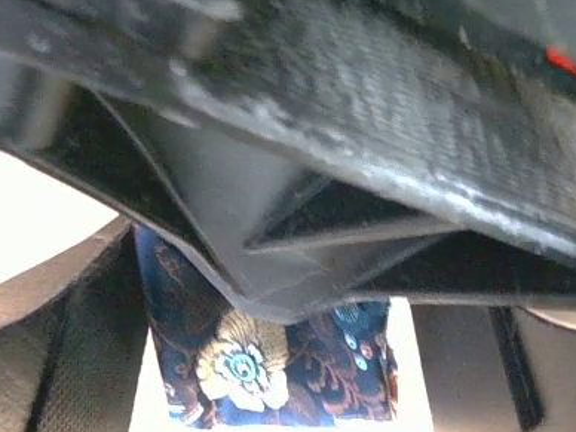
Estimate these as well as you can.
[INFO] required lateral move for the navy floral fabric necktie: left
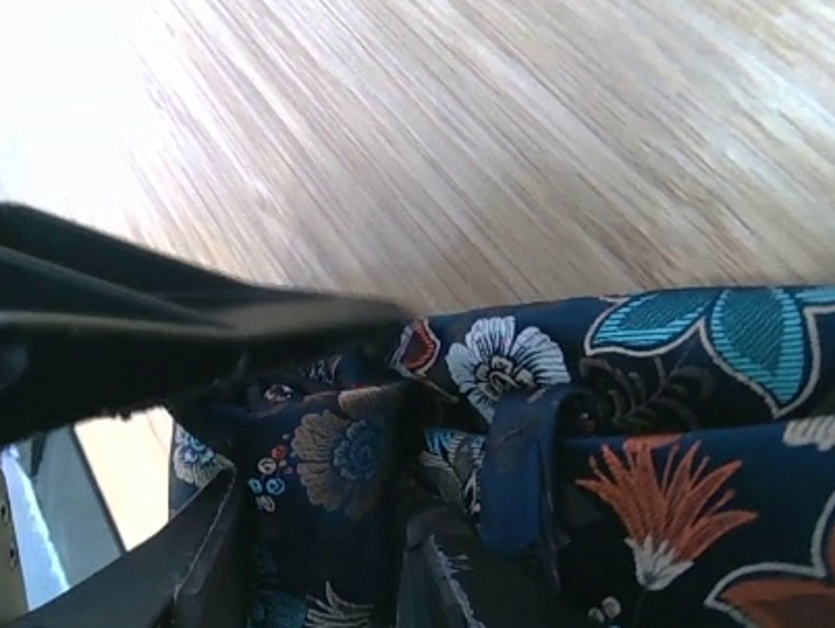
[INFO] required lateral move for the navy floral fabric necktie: right
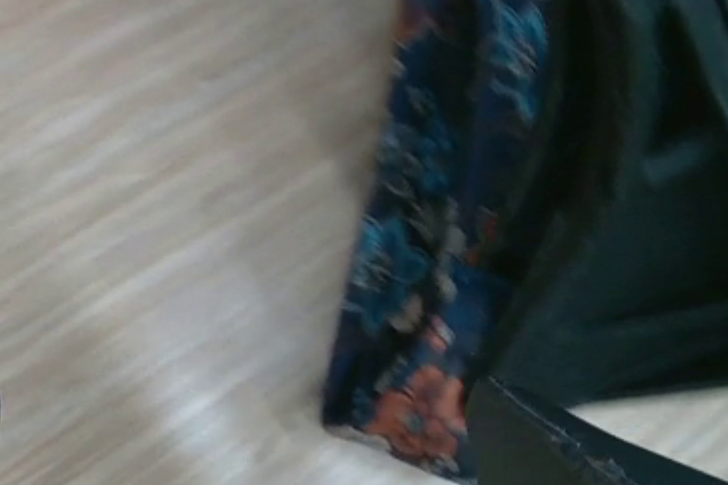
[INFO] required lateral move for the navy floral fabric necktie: right
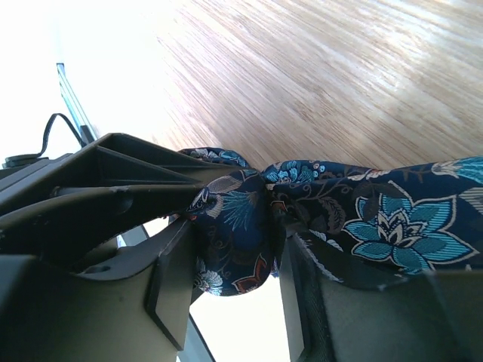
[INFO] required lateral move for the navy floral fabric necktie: right
